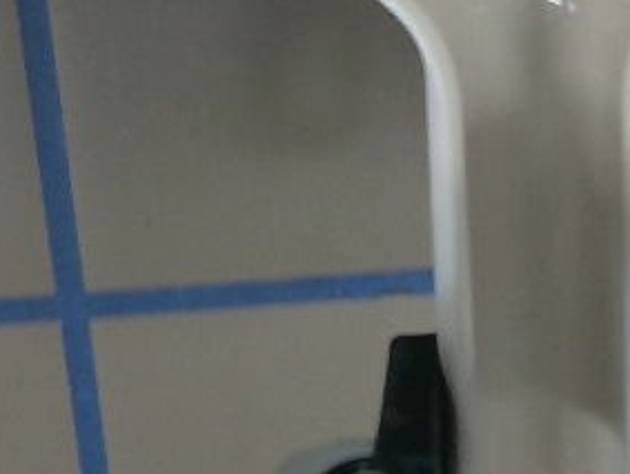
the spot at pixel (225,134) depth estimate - 358 millimeters.
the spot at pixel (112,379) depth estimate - 389 millimeters.
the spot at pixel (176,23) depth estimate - 347 millimeters.
